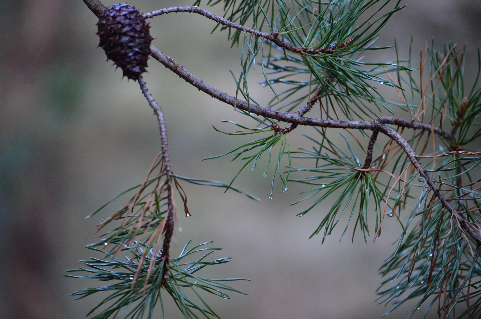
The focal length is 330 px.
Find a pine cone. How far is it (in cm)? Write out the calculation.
Position in the image: (125, 39)
Opposite edges: (114, 4), (138, 76)
Apparent size = √((138 - 114)² + (76 - 4)²) = 76 px
Physical size ≈ 4.7 cm
Depth = focal length × physical size / apparent size = 330 × 4.7 / 76 = 20.4 cm
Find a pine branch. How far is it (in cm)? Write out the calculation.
Position in the image: (168, 175)
Opposite edges: (140, 75), (162, 281)
Apparent size = √((162 - 140)² + (281 - 75)²) = 207 px
Physical size ≈ 11.5 cm
Depth = focal length × physical size / apparent size = 330 × 11.5 / 207 = 18.3 cm
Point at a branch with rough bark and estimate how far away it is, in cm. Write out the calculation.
Position in the image: (250, 31)
Opposite edges: (143, 15), (345, 46)
Apparent size = √((345 - 143)² + (46 - 15)²) = 204 px
Physical size ≈ 15.2 cm
Depth = focal length × physical size / apparent size = 330 × 15.2 / 204 = 24.6 cm
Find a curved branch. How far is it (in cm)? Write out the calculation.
Position in the image: (275, 113)
Opposite edges: (152, 55), (441, 134)
Apparent size = √((441 - 152)² + (134 - 55)²) = 300 px
Physical size ≈ 22.9 cm
Depth = focal length × physical size / apparent size = 330 × 22.9 / 300 = 25.2 cm
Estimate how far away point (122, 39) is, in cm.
20.3
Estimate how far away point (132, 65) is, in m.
0.201
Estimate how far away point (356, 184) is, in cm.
28.8
